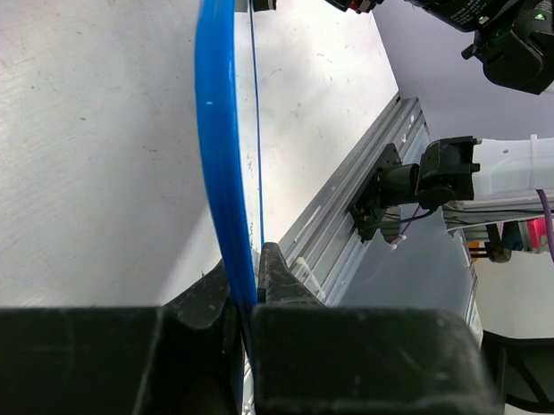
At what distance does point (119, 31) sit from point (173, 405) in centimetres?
30.5

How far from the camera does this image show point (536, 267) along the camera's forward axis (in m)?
2.367

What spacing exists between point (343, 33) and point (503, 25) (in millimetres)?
286

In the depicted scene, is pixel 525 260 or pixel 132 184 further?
pixel 525 260

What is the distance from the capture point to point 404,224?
63.5 cm

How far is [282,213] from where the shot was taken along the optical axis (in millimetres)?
402

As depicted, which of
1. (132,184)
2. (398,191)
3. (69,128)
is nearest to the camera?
(69,128)

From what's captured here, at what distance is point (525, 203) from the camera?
70.9 centimetres

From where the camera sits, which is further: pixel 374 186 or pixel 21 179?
pixel 374 186

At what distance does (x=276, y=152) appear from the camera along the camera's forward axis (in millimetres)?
404

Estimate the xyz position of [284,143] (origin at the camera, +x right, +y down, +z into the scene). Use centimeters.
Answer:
(0.9, -7.6, 41.7)

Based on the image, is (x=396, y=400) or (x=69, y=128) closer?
(x=396, y=400)

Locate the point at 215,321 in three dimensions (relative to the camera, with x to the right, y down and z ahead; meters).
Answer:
(-0.012, 0.022, 0.066)

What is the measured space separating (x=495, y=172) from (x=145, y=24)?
433mm

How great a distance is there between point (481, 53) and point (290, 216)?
9.63 inches

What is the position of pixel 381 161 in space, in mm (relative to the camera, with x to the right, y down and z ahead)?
(178, -77, 599)

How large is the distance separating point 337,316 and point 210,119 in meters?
0.035

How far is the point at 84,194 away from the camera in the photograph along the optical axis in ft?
0.800

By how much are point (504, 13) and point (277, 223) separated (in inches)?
11.20

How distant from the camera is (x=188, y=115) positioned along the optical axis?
0.317 m

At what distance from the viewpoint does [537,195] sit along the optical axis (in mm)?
691

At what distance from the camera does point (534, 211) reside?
2.297 ft

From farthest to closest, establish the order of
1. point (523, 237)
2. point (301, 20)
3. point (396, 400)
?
point (523, 237) > point (301, 20) > point (396, 400)
